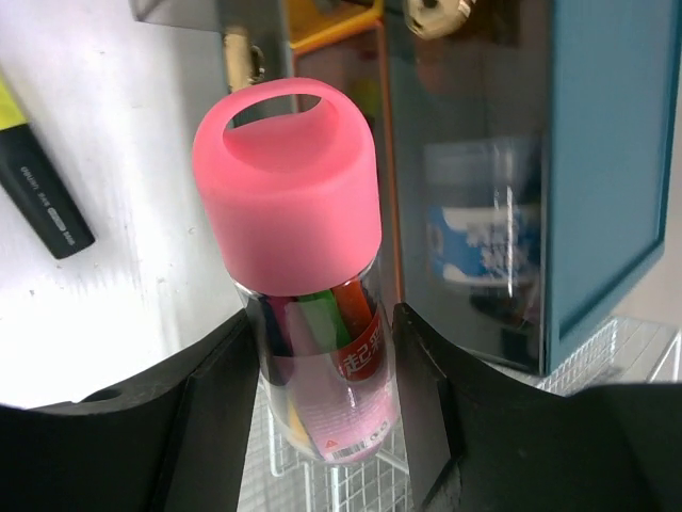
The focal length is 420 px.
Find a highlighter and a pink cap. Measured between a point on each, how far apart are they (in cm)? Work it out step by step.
Highlighter: at (29, 178), depth: about 22.3 cm
Pink cap: at (288, 187), depth: about 8.8 cm
Difference in the image plane: about 15.9 cm
Depth difference = 22.3 - 8.8 = 13.5 cm
Distance = sqrt(difference in the image plane^2 + depth difference^2) = sqrt(15.9^2 + 13.5^2) = 20.9 cm
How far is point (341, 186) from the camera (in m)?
0.091
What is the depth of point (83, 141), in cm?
25.0
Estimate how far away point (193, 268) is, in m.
0.306
